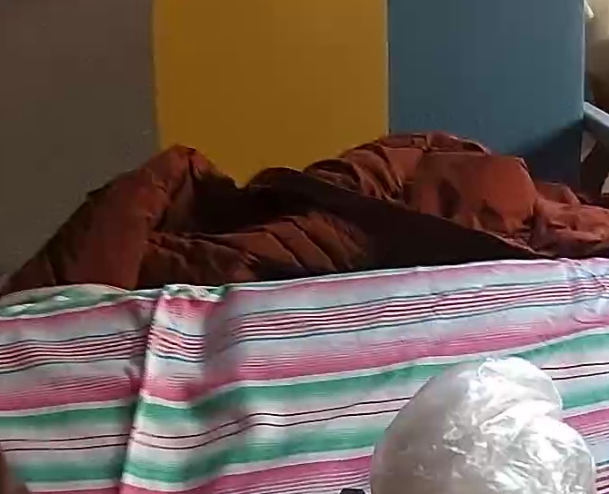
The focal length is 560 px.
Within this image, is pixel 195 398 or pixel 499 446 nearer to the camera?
pixel 499 446

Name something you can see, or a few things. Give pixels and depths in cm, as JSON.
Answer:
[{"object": "rust-brown jacket", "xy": [322, 212], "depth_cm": 53.7}, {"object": "striped tablecloth", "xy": [274, 377], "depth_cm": 33.5}]

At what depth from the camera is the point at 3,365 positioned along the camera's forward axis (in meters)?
0.372

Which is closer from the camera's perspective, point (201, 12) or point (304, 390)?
point (304, 390)

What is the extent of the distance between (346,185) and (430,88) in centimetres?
43.1

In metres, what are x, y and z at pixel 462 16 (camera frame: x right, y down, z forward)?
(0.241, -0.400, 0.870)

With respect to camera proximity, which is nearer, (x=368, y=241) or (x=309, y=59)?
(x=368, y=241)

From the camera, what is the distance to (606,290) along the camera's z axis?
39.7 centimetres

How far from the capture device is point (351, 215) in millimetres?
531

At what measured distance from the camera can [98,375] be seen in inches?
13.68

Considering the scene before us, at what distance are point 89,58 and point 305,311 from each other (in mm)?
699

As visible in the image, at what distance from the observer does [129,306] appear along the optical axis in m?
0.415

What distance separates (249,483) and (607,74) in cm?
132.6

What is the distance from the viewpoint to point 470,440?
8.0 cm

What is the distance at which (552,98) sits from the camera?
91.4 cm

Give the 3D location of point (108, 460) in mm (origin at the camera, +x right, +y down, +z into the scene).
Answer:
(-115, 111, 284)

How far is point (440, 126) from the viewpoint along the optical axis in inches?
36.00

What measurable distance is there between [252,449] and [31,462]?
13.8 centimetres
